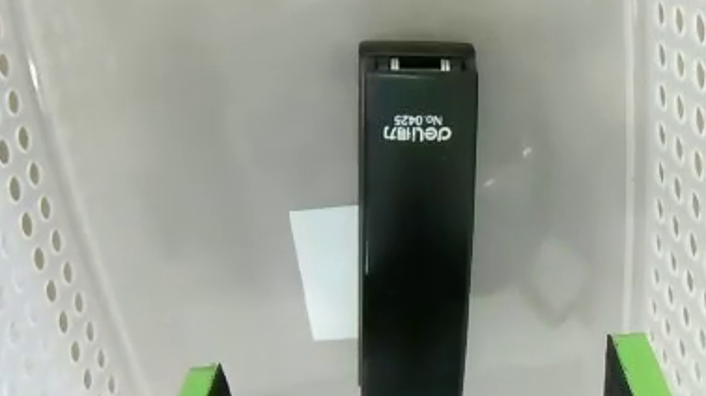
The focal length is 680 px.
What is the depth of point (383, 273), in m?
0.170
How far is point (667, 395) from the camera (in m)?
0.107
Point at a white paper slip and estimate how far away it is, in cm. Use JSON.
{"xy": [322, 269], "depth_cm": 22.1}
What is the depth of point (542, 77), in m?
0.193
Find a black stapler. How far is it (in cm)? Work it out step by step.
Location: (415, 249)
Edge pixels: (359, 257), (471, 257)
Apparent size = 471 - 359 = 112 px
Physical size: about 2.8 cm
Depth = focal length * physical size / apparent size = 680 * 2.8 / 112 = 17.0 cm
